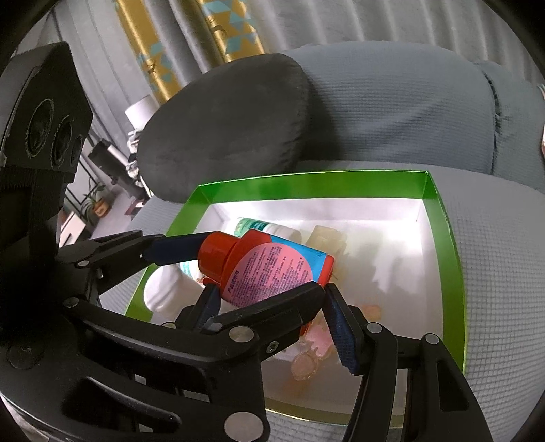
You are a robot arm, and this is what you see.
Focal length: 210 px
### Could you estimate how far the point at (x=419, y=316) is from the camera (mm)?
128 mm.

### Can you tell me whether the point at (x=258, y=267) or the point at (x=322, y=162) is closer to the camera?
The point at (x=258, y=267).

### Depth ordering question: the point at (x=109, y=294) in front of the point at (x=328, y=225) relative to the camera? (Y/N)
N.

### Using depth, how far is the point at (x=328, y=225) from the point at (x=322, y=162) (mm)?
168 mm.

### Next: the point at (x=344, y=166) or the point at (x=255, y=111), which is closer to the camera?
The point at (x=255, y=111).

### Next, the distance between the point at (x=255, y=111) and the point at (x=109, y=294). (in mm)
374 mm.

